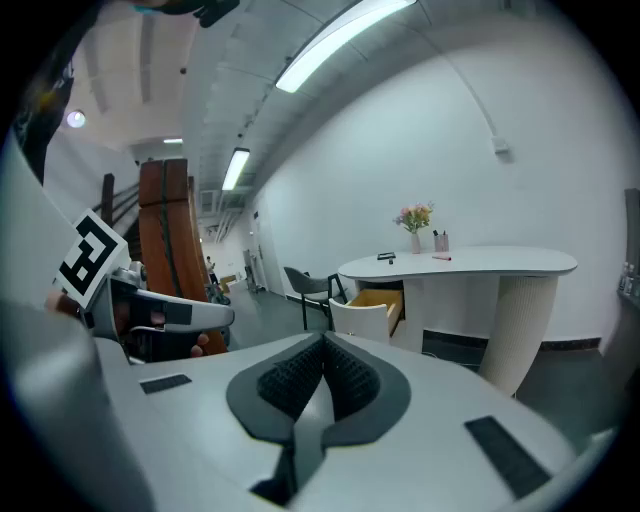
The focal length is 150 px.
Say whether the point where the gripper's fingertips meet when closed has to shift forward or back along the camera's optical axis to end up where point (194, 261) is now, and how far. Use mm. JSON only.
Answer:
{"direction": "forward", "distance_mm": 269}

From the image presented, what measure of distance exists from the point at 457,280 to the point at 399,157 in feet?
3.26

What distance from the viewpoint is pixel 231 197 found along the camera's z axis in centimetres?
348.1

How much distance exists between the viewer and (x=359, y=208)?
132.6 cm

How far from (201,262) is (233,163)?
1.59 meters

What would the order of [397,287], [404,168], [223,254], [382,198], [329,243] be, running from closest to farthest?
[397,287]
[404,168]
[382,198]
[329,243]
[223,254]

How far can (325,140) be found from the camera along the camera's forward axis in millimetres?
1431

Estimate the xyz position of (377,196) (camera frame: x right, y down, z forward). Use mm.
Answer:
(461, -486, 1173)

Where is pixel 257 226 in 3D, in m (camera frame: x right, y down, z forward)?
(-1.532, -0.672, 3.391)

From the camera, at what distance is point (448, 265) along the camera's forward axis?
1.742ft

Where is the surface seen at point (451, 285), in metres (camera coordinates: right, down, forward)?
(0.915, 0.218, 0.867)

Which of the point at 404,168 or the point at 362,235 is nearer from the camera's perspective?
the point at 404,168

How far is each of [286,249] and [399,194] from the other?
1.92 meters

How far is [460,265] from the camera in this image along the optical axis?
0.49 m

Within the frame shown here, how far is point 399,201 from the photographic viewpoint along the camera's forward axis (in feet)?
3.44

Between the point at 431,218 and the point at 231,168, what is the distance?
264.3 centimetres

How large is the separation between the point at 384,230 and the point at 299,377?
126.4 centimetres

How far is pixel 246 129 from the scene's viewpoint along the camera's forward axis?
62.48 inches

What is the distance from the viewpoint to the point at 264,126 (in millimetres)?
1679

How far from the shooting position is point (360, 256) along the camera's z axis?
4.651 ft

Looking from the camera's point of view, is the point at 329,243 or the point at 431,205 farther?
the point at 329,243

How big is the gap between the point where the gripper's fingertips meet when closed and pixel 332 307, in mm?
551

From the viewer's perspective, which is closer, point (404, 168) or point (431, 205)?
point (431, 205)

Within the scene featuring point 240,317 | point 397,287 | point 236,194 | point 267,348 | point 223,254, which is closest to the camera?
point 267,348

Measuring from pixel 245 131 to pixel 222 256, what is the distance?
4.02 meters

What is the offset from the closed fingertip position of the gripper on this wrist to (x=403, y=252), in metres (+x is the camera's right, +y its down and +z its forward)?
(0.602, -0.070, 0.923)

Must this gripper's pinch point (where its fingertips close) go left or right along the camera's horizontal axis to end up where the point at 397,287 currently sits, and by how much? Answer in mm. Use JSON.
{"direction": "right", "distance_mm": 415}
